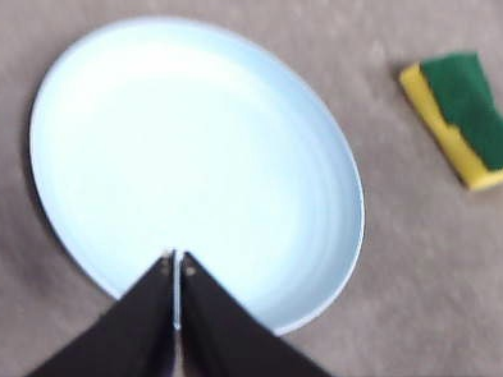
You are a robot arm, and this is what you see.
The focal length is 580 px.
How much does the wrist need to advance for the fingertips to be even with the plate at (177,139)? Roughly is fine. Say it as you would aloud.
twenty-one centimetres
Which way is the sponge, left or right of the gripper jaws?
right
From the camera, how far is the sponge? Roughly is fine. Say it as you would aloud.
forty-one centimetres
